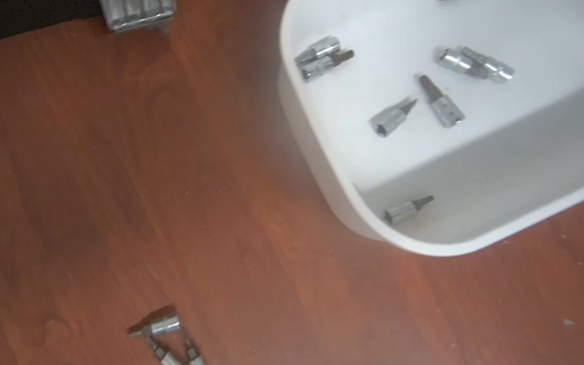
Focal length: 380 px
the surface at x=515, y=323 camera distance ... 11.5 inches.
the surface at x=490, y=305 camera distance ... 11.4 inches.
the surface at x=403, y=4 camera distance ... 12.4 inches.
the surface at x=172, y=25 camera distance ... 10.6 inches.
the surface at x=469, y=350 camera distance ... 11.1 inches.
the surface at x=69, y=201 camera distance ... 9.1 inches.
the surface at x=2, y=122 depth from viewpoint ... 8.9 inches.
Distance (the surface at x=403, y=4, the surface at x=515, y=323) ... 8.7 inches.
